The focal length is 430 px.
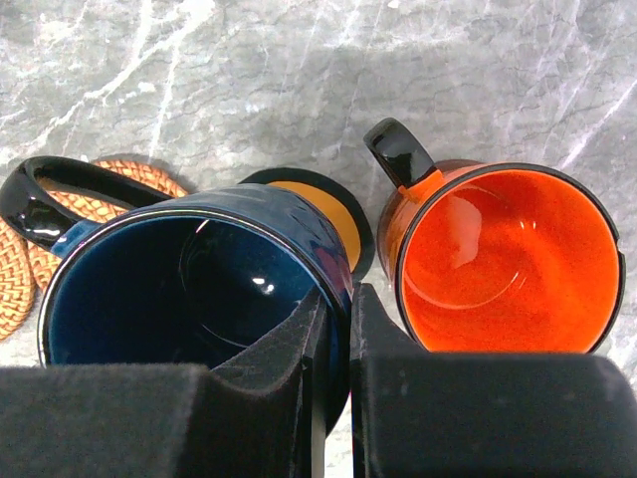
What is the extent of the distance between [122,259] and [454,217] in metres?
0.166

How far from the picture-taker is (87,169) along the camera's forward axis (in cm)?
14.4

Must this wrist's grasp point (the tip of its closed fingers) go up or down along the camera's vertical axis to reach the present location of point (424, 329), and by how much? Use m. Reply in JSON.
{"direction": "down", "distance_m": 0.027}

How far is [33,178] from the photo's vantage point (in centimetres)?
13.3

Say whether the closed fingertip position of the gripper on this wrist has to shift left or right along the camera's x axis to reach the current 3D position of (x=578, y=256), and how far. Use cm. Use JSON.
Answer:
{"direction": "right", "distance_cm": 10.3}

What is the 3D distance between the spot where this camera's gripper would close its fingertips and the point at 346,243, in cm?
10.1

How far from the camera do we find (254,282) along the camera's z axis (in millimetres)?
199

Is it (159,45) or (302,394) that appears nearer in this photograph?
(302,394)

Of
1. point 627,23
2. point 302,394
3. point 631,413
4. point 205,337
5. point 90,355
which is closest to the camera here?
point 631,413

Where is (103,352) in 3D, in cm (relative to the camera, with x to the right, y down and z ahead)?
(-6.8, 3.6, 14.5)

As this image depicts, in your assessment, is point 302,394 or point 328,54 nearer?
point 302,394

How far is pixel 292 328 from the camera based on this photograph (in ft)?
0.332

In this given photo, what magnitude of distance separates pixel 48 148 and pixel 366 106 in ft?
0.591

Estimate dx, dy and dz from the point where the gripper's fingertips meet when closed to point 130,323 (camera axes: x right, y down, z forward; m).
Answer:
(-0.075, 0.011, 0.009)

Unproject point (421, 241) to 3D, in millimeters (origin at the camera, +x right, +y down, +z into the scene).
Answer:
(58, 1, 237)

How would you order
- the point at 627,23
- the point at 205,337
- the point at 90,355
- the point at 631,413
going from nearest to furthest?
the point at 631,413 < the point at 90,355 < the point at 205,337 < the point at 627,23

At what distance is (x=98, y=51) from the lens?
0.801 feet

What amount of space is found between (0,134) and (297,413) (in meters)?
0.263

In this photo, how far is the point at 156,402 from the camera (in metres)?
0.036

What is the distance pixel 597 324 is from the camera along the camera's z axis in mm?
160

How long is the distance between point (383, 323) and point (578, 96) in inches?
8.17

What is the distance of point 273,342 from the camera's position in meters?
0.093

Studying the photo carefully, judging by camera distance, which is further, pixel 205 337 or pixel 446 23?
pixel 446 23

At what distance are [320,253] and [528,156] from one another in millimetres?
168

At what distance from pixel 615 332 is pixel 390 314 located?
14.2 centimetres

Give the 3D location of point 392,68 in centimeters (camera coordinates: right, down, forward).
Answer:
(4.1, -9.4, 23.3)

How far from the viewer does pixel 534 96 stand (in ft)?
0.753
